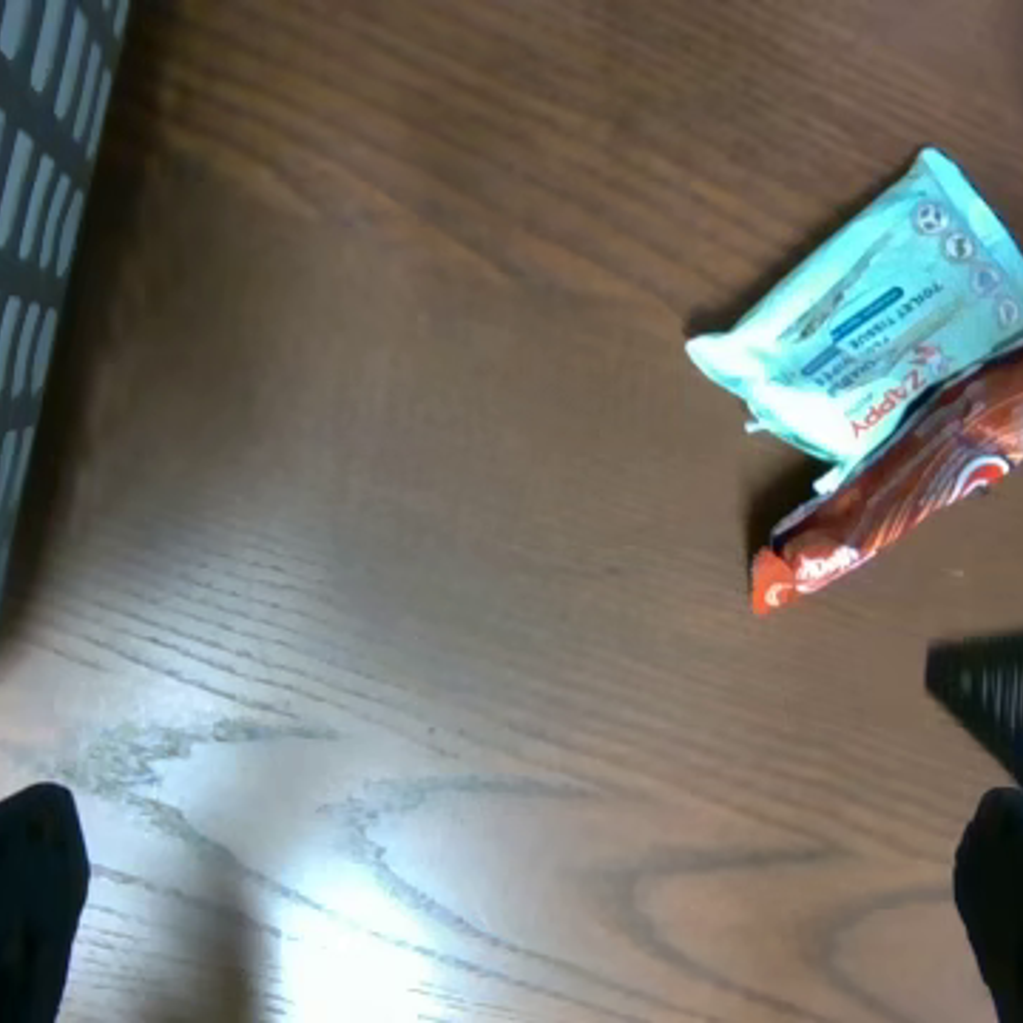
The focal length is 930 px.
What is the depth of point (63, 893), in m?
0.10
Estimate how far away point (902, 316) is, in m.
0.34
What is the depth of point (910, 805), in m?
0.40
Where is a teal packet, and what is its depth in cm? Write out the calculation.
Position in the image: (916, 296)
Opposite edges: (816, 252), (929, 391)
Apparent size = sqrt((929 - 816)^2 + (391 - 252)^2) = 179 px
Physical size: about 6.6 cm
Depth = focal length * physical size / apparent size = 930 * 6.6 / 179 = 34.3 cm
